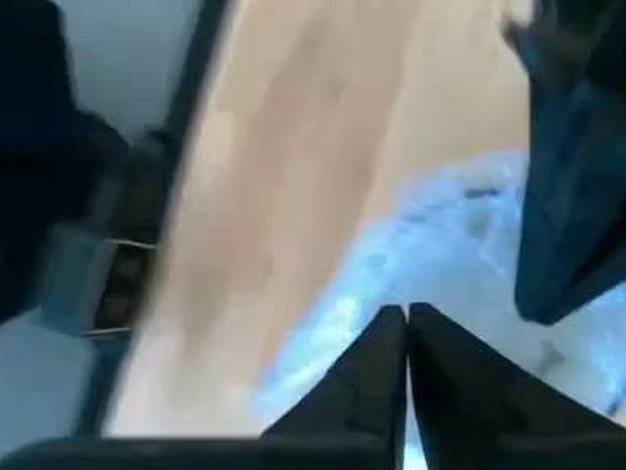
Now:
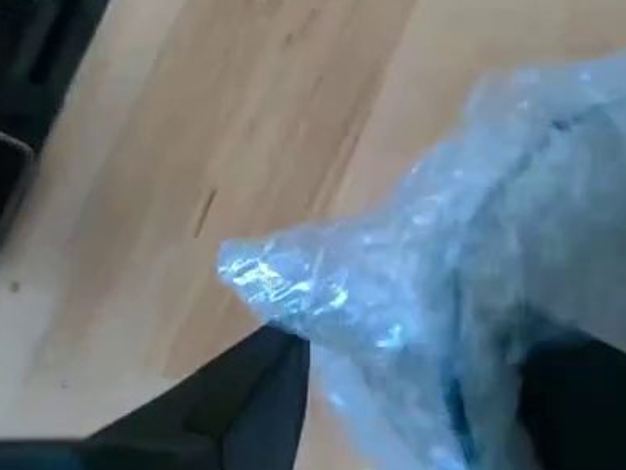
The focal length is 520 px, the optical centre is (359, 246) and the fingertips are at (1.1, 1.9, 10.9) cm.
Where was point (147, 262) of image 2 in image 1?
[231, 314]
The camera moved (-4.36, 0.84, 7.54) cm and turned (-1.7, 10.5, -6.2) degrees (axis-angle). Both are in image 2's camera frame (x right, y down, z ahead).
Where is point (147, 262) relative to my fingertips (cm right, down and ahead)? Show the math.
Match in image 1: (231, 314)
Lens distortion: small
With the camera's turn undone = (231, 314) rotated by (1.7, -10.5, 6.2) degrees = (118, 282)
Parallax in x = 118 - 147 = -29 px
Pixels from centre = 118 - 359 = -241 px
Depth = (focal length * move right - pixels from centre * move ahead) / parallax = (520 * (-4.36) - (-241) * 7.54) / (-29) = (-2267.2 - (-1817.14)) / (-29) = -450.06 / (-29) = 15.5 cm
Right of the camera = (x - centre x) * depth / focal length = (147 - 359) * 15.5 / 520 = -6.3 cm
Down from the camera = (y - centre y) * depth / focal length = (262 - 246) * 15.5 / 520 = 0.5 cm
Offset = (right, down, depth) - fingertips = (-6.3, 0.5, 15.5) - (1.1, 1.9, 10.9) = (-7.4, -1.4, 4.6) cm
Between the fingers? no
